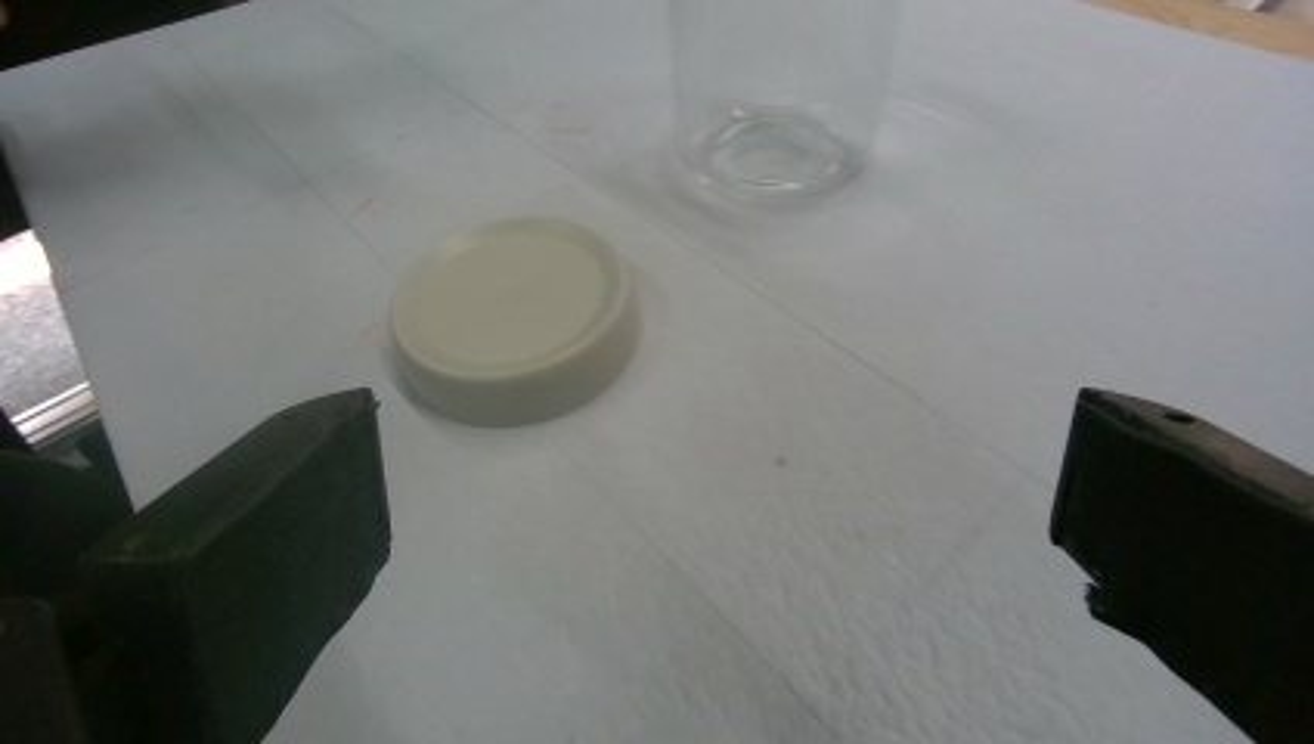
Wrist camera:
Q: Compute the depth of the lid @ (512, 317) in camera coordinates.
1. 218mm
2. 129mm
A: 1
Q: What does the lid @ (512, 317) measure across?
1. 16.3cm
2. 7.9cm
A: 2
